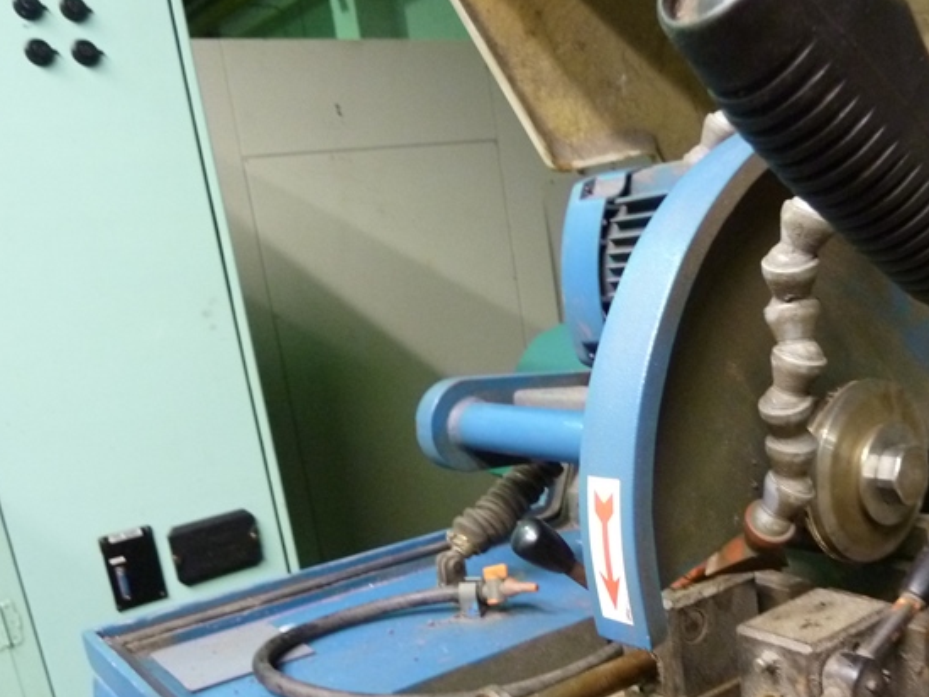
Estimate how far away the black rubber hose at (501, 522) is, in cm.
88.4
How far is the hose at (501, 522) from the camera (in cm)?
88.4
